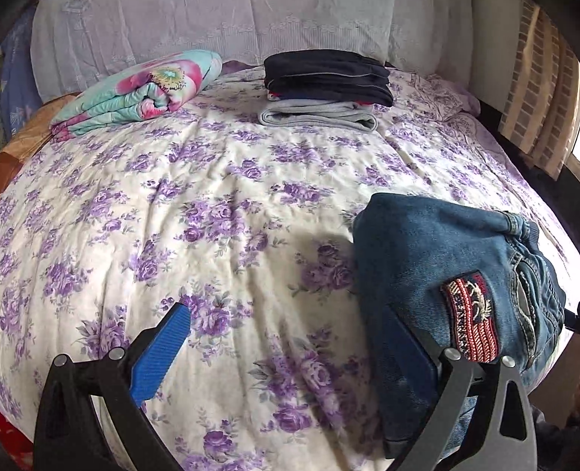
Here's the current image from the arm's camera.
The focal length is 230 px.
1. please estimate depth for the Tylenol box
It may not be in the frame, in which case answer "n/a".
n/a
2. purple-flowered bed cover visible? Write 1 for yes and 0 for no.
1
3. How far apart are the folded flowered blanket at pixel (136, 96) and point (184, 211) in real space, point to point? It may not be in the frame, in which case answer "n/a".
Best guess: 0.38 m.
4. Which is nearest the camera out of point (310, 82) and point (343, 433)?
It's point (343, 433).
